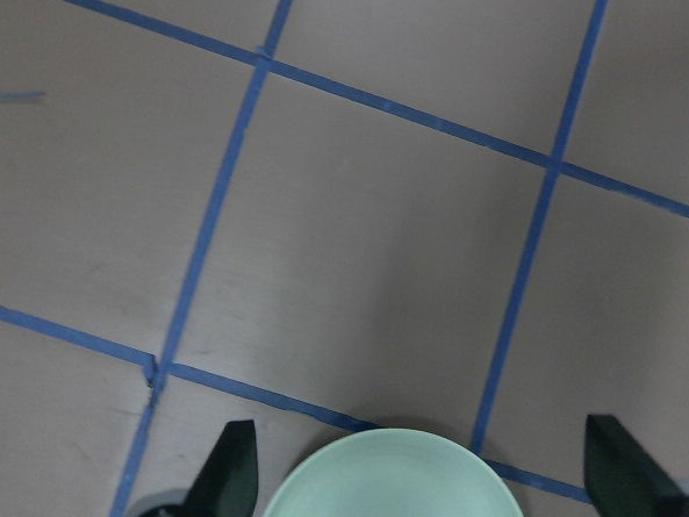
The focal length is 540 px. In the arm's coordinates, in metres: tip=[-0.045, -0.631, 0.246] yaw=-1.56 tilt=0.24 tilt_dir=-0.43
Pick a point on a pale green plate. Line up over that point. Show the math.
Pale green plate: pixel (378, 473)
Going straight down, the gripper lands at: (360, 350)
Gap right in the picture ≈ 0.010 m
Gap up in the picture ≈ -0.089 m
Picture right, in the arm's axes = (cos(yaw), sin(yaw)) = (cos(-1.56), sin(-1.56)) = (0.011, -1.000)
Picture up, in the arm's axes = (-sin(yaw), cos(yaw)) = (1.000, 0.011)
Move = gap right * picture right + gap up * picture up = 0.010 * (0.011, -1.000) + (-0.089) * (1.000, 0.011) = (-0.089, -0.011) m
New position = tip + move = (-0.045, -0.631) + (-0.089, -0.011) = (-0.134, -0.642) m
Length of the move = sqrt((-0.089)^2 + (-0.011)^2) = 0.090 m
Lined up to begin with (within 0.02 m)? 0.090 >= 0.02, so no
